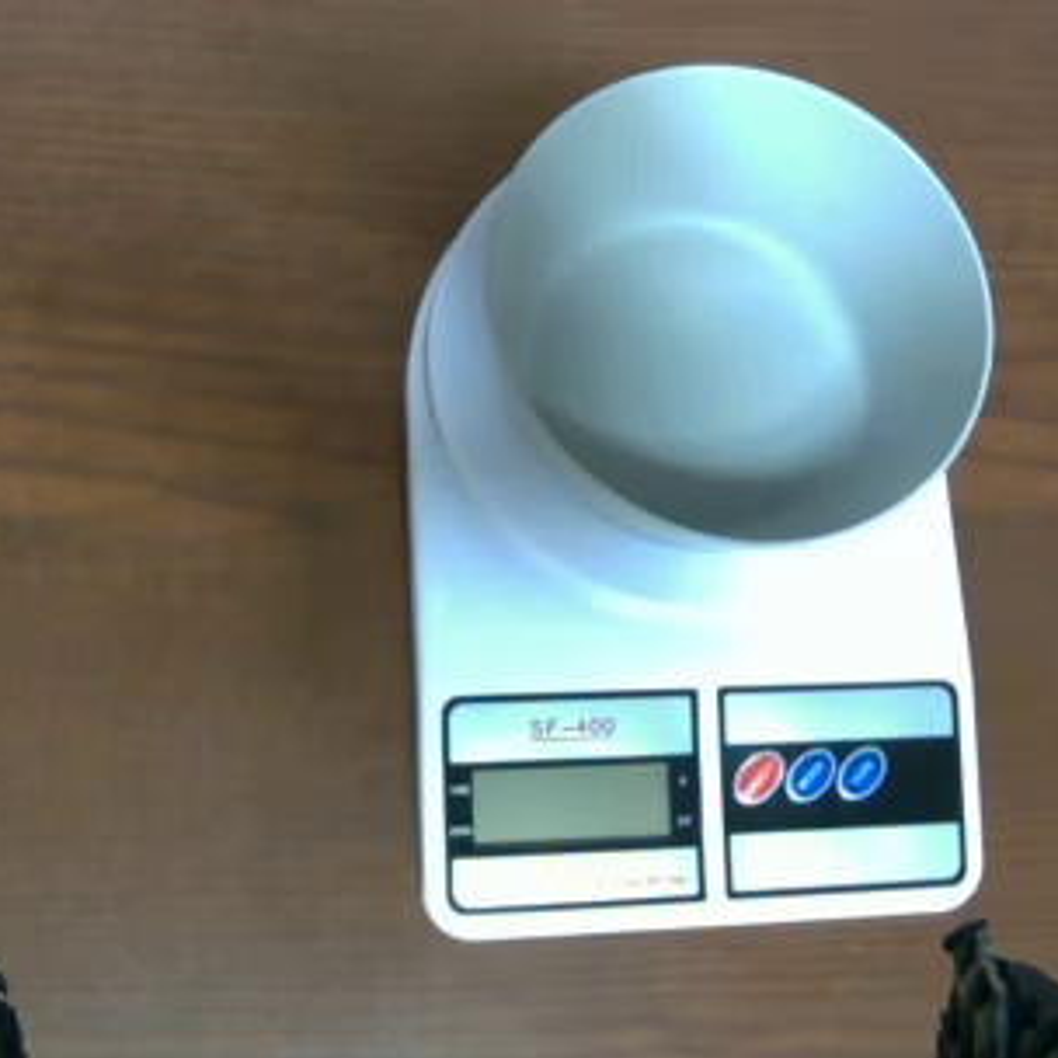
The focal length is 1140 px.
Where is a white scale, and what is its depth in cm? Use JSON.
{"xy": [701, 697], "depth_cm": 29.9}
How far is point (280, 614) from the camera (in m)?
0.312
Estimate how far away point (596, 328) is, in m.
0.297
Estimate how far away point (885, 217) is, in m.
0.277
